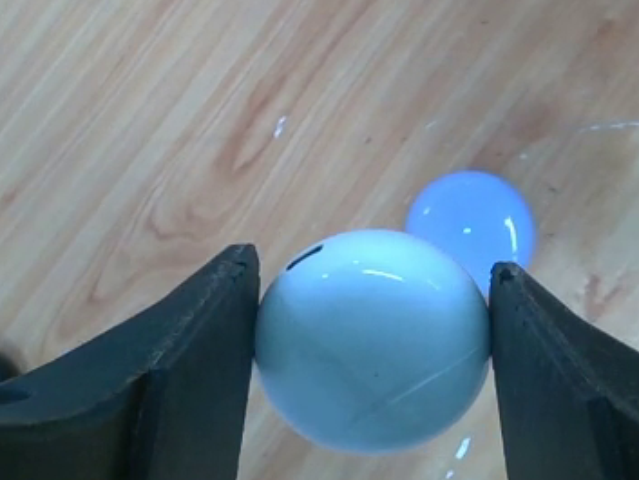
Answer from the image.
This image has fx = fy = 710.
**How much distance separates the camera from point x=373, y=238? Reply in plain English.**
Along the camera's viewing axis, point x=373, y=238 is 0.140 metres out.

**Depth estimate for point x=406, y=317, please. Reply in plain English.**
Looking through the camera, point x=406, y=317 is about 0.134 metres away.

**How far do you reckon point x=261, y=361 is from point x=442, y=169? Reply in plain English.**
The actual distance between point x=261, y=361 and point x=442, y=169 is close to 0.166 metres.

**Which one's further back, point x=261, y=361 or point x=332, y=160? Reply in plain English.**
Measured from the camera, the farther of point x=261, y=361 and point x=332, y=160 is point x=332, y=160.

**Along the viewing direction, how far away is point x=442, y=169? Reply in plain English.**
From where the picture was taken, point x=442, y=169 is about 0.287 metres away.

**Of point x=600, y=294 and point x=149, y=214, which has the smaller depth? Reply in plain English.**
Weighing point x=600, y=294 against point x=149, y=214 for camera distance, the nearer is point x=600, y=294.

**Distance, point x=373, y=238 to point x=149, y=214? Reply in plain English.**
Point x=373, y=238 and point x=149, y=214 are 0.201 metres apart.

